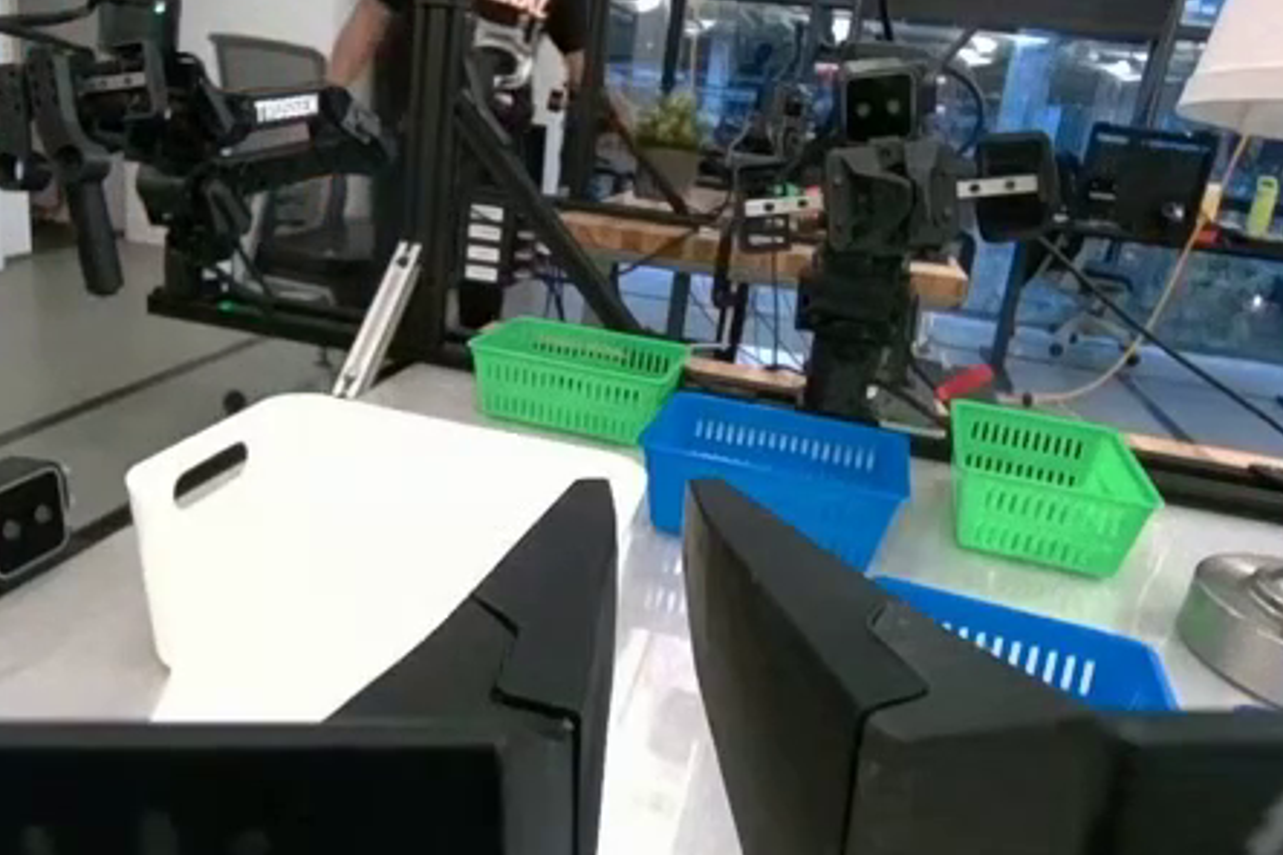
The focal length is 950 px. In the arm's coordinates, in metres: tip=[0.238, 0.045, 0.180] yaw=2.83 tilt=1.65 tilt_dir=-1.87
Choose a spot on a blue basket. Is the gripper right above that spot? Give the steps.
Blue basket: pixel (1090, 662)
Spot straight below the gripper: below the image
Gap right in the image ≈ 0.215 m
Gap up in the image ≈ 0.239 m
Image right, in the arm's axes = (cos(yaw), sin(yaw)) = (cos(2.83), sin(2.83)) = (-0.952, 0.307)
Image up, in the arm's axes = (-sin(yaw), cos(yaw)) = (-0.307, -0.952)
Move = gap right × image right + gap up × image up = 0.215 × (-0.952, 0.307) + 0.239 × (-0.307, -0.952) = (-0.278, -0.162) m
Goal = tip + move = (0.238, 0.045) + (-0.278, -0.162) = (-0.040, -0.117) m
Distance to move = √((-0.278)² + (-0.162)²) = 0.322 m
Lined up (within 0.02 m)? 0.322 ≥ 0.02, so no
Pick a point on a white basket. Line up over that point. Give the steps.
White basket: pixel (313, 561)
Spot straight below the gripper: below the image
Gap right in the image ≈ -0.128 m
Gap up in the image ≈ 0.331 m
Image right, in the arm's axes = (cos(yaw), sin(yaw)) = (cos(2.83), sin(2.83)) = (-0.952, 0.307)
Image up, in the arm's axes = (-sin(yaw), cos(yaw)) = (-0.307, -0.952)
Move = gap right × image right + gap up × image up = -0.128 × (-0.952, 0.307) + 0.331 × (-0.307, -0.952) = (0.020, -0.354) m
Goal = tip + move = (0.238, 0.045) + (0.020, -0.354) = (0.258, -0.309) m
Distance to move = √(0.020² + (-0.354)²) = 0.355 m
Already lined up (within 0.02 m)? 0.355 ≥ 0.02, so no
